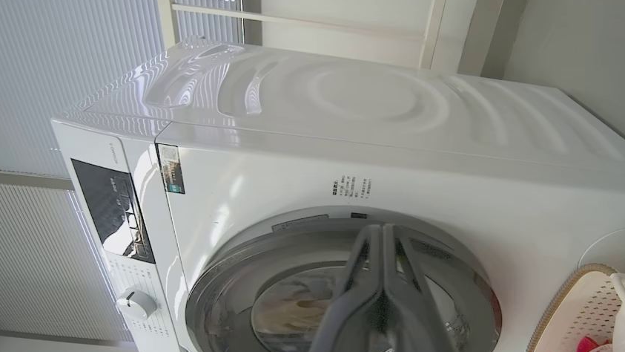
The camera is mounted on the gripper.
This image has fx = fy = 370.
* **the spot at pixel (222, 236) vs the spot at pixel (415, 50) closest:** The spot at pixel (222, 236).
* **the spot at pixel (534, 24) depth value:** 91.1 centimetres.
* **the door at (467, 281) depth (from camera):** 47.6 centimetres.
